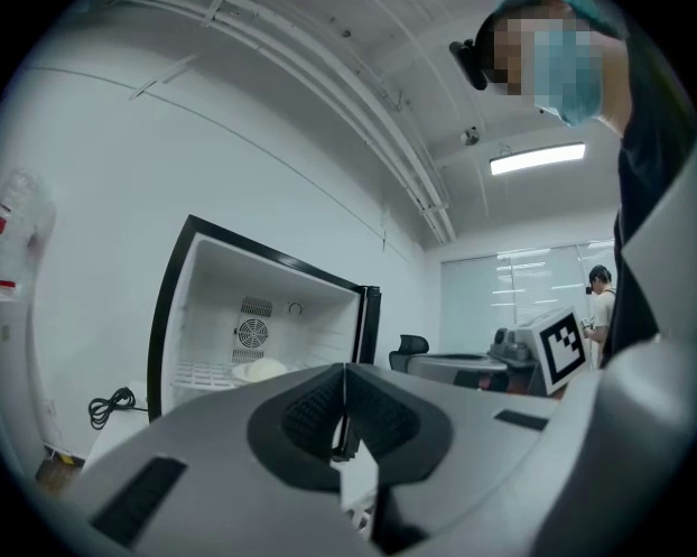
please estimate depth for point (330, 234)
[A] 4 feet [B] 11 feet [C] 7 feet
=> [A]
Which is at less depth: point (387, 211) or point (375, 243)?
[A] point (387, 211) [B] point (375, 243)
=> [B]
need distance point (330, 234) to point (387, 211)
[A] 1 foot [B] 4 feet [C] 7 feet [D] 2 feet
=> [B]
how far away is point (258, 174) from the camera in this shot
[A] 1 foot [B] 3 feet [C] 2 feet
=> [B]
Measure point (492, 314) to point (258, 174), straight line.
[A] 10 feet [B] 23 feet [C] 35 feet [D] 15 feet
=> [A]
